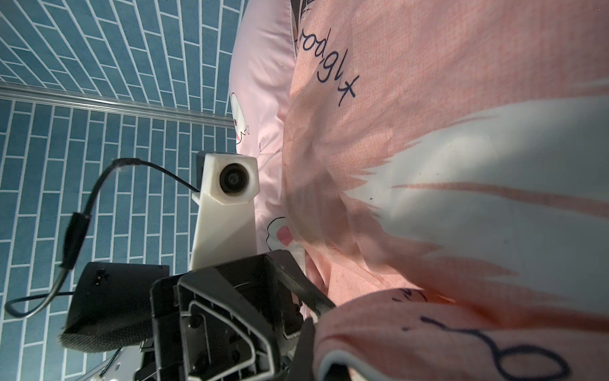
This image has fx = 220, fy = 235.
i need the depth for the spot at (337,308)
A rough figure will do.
10 centimeters
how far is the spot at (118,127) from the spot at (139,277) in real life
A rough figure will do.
78 centimeters
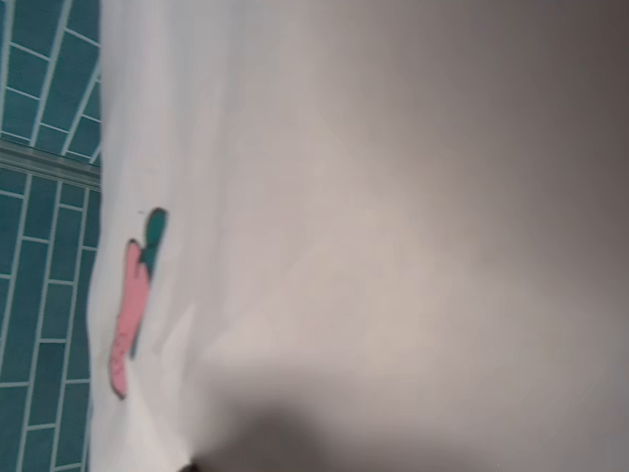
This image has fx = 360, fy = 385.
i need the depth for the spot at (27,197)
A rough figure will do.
62 centimeters
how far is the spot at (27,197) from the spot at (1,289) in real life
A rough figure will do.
14 centimeters
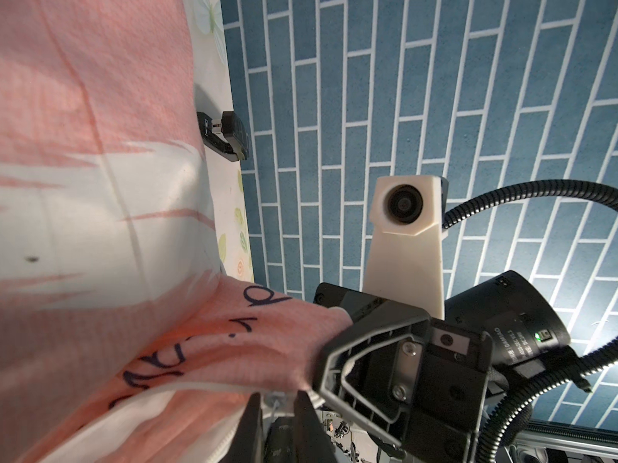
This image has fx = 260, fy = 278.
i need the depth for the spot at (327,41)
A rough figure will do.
41 centimeters
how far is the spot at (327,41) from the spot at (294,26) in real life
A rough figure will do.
6 centimeters
